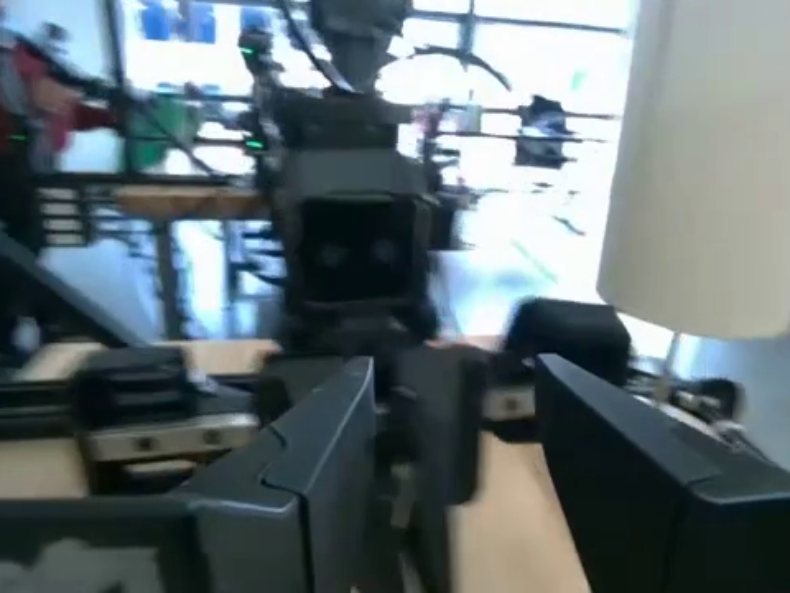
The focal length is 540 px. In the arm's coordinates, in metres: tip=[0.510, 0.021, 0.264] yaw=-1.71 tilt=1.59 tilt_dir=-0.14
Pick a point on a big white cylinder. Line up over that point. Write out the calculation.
Big white cylinder: at (748, 65)
Spot straight below the gripper: (455, 536)
Offset right in the image ≈ 0.194 m
Offset up in the image ≈ 0.259 m
Image right, in the arm's axes = (cos(yaw), sin(yaw)) = (cos(-1.71), sin(-1.71)) = (-0.139, -0.990)
Image up, in the arm's axes = (-sin(yaw), cos(yaw)) = (0.990, -0.139)
Move = offset right · image right + offset up · image up = 0.194 · (-0.139, -0.990) + 0.259 · (0.990, -0.139) = (0.229, -0.228) m
New position = tip + move = (0.510, 0.021) + (0.229, -0.228) = (0.739, -0.207) m
Length of the move = √(0.229² + (-0.228)²) = 0.323 m
Lined up to begin with (within 0.02 m)? 0.323 ≥ 0.02, so no
